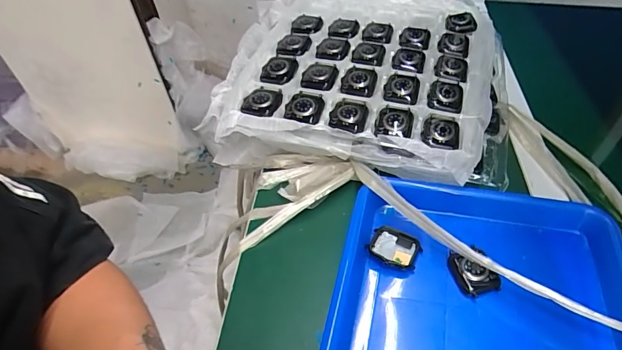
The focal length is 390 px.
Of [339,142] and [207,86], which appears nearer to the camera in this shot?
[339,142]

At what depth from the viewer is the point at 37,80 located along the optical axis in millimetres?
1349

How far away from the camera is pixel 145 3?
4.098ft

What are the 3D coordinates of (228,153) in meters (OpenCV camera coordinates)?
(-0.088, -0.022, 0.448)

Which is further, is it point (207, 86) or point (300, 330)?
point (207, 86)

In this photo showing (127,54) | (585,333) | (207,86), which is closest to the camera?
(585,333)

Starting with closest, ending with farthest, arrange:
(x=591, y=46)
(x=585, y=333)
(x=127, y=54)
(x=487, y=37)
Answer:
1. (x=585, y=333)
2. (x=487, y=37)
3. (x=591, y=46)
4. (x=127, y=54)

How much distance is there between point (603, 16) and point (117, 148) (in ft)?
4.74

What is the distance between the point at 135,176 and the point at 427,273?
1.37 meters

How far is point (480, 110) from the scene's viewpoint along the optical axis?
405mm

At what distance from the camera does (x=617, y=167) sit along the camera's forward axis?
864 mm

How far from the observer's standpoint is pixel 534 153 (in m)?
0.45

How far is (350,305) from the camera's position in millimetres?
323

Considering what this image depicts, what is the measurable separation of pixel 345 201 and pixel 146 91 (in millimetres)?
1132

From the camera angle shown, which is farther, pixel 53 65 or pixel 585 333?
pixel 53 65

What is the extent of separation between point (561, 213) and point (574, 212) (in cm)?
1.2

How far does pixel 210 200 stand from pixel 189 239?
17.4cm

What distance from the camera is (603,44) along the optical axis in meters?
0.81

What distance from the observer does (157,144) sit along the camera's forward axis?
4.720 feet

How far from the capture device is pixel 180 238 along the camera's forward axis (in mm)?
1295

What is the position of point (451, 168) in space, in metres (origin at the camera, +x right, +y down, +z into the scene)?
(0.137, -0.006, 0.368)

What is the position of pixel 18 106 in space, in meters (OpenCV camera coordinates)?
(-0.925, -0.210, 1.420)

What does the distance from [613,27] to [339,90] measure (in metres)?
0.73
